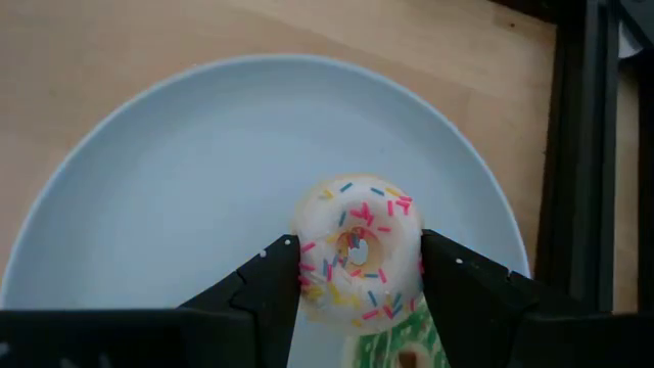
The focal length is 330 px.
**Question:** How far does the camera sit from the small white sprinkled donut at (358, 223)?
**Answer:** Approx. 9.4 cm.

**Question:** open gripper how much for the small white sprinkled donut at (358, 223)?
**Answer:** Approx. 3.3 cm.

